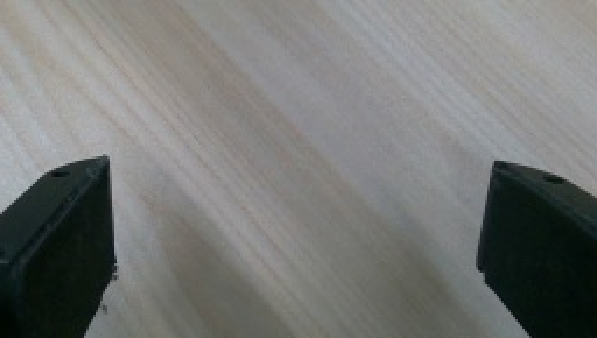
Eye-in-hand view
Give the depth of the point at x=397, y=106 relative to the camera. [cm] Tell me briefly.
13.0 centimeters from the camera.
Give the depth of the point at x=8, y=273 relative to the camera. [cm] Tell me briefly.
5.7 centimeters from the camera.
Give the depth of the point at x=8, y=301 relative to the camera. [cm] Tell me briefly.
5.8 centimeters from the camera.
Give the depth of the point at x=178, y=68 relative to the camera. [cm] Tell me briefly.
12.9 centimeters from the camera.
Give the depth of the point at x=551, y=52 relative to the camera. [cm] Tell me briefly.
13.6 centimeters from the camera.
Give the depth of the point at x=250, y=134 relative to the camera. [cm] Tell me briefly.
12.6 centimeters from the camera.
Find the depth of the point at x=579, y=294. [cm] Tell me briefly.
7.8 centimeters from the camera.
